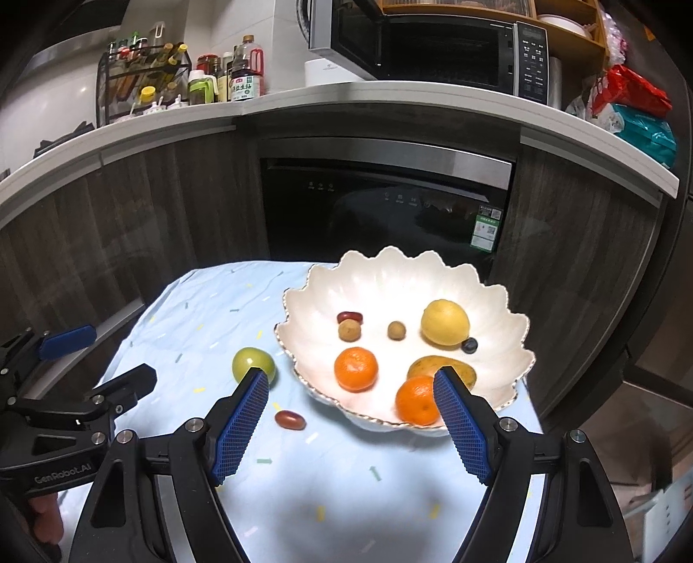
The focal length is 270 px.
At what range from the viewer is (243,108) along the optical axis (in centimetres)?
51.0

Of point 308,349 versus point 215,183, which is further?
point 215,183

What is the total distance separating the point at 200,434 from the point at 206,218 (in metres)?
0.656

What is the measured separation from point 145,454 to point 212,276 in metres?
0.446

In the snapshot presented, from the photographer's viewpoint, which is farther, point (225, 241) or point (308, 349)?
point (225, 241)

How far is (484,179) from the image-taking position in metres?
0.391

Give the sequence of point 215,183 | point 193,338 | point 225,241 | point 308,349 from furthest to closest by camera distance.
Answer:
point 225,241 > point 215,183 > point 193,338 > point 308,349

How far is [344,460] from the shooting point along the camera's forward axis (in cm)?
21.3

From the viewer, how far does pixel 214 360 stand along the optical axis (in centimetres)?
30.1

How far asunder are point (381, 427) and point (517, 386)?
19.5 centimetres

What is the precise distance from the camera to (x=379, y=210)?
1.748ft

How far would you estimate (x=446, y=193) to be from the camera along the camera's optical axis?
0.443 meters

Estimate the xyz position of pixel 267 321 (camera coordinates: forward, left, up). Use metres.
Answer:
(0.363, 0.116, -0.033)

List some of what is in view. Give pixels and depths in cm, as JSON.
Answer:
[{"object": "bowl", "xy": [390, 277], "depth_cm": 39.0}]

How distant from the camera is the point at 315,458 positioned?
0.702 ft

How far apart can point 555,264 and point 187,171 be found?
80.1 centimetres

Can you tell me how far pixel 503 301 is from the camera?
307 mm

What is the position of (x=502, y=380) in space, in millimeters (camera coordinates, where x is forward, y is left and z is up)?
(235, -158, -86)
